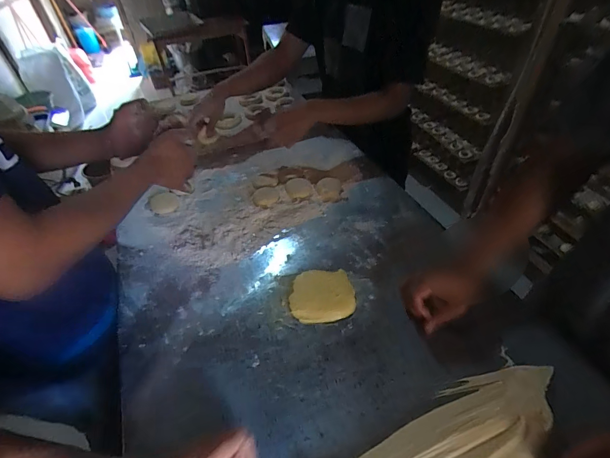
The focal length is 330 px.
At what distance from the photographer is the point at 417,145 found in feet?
7.105

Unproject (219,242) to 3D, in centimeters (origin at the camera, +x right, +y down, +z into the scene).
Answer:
(-17.3, 2.8, 67.4)

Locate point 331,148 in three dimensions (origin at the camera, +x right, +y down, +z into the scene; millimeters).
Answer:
(78, -238, 976)

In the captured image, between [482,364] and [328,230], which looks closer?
[482,364]

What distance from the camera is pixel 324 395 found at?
459mm

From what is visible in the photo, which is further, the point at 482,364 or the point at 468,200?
the point at 468,200

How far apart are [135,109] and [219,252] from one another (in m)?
0.355

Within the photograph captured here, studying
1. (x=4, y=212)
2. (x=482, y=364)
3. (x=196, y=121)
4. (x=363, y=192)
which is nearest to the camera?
(x=4, y=212)

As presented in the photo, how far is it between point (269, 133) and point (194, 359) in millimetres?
589

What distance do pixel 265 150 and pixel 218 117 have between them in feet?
0.589

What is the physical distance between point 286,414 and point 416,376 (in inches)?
7.54

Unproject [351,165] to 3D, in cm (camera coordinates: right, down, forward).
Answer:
(11.7, -16.3, 84.2)

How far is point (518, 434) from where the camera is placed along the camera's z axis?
0.398 meters

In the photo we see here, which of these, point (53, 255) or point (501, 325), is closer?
point (53, 255)

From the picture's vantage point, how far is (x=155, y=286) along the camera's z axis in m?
0.609

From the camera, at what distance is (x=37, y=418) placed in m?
0.517

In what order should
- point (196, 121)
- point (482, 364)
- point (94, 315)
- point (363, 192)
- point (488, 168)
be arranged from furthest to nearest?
point (488, 168)
point (196, 121)
point (363, 192)
point (94, 315)
point (482, 364)

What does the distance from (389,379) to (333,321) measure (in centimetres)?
11.8

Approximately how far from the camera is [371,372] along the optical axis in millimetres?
479

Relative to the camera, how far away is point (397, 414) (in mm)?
440

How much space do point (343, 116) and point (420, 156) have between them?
4.646ft

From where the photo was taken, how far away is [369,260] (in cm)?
62.5

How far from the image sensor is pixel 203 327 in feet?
1.766
